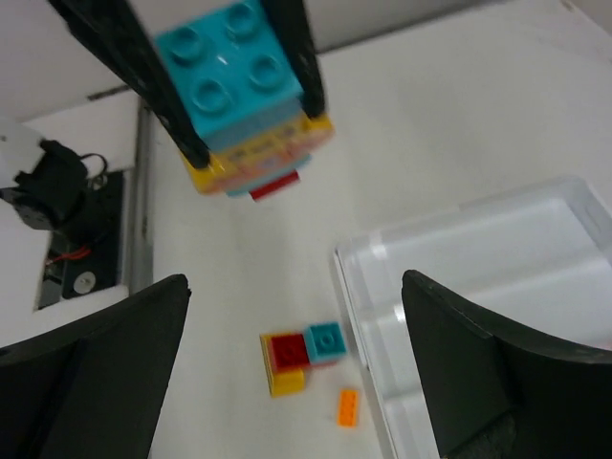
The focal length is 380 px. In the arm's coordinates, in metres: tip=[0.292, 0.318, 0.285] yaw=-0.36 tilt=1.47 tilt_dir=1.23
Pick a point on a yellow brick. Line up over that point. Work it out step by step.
Yellow brick: at (285, 382)
Going straight down, the gripper lands at: (341, 401)
Offset right in the picture ≈ -0.051 m
Offset up in the picture ≈ 0.015 m
Picture right, in the arm's axes = (cos(yaw), sin(yaw)) = (cos(-0.36), sin(-0.36)) = (0.936, -0.352)
Picture up, in the arm's axes = (-sin(yaw), cos(yaw)) = (0.352, 0.936)
Move = offset right × picture right + offset up × picture up = -0.051 × (0.936, -0.352) + 0.015 × (0.352, 0.936) = (-0.042, 0.032) m
New position = tip + move = (0.292, 0.318) + (-0.042, 0.032) = (0.250, 0.350) m
Length of the move = √((-0.042)² + 0.032²) = 0.053 m
Lined up to begin with (within 0.02 m)? 0.053 ≥ 0.02, so no
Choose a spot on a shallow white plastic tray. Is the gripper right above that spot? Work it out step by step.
Shallow white plastic tray: at (526, 252)
Going straight down, the gripper lands at: (341, 401)
Offset right in the picture ≈ 0.202 m
Offset up in the picture ≈ 0.135 m
Picture right, in the arm's axes = (cos(yaw), sin(yaw)) = (cos(-0.36), sin(-0.36)) = (0.936, -0.352)
Picture up, in the arm's axes = (-sin(yaw), cos(yaw)) = (0.352, 0.936)
Move = offset right × picture right + offset up × picture up = 0.202 × (0.936, -0.352) + 0.135 × (0.352, 0.936) = (0.237, 0.055) m
New position = tip + move = (0.292, 0.318) + (0.237, 0.055) = (0.529, 0.373) m
Length of the move = √(0.237² + 0.055²) = 0.243 m
Lined up (within 0.02 m)? 0.243 ≥ 0.02, so no
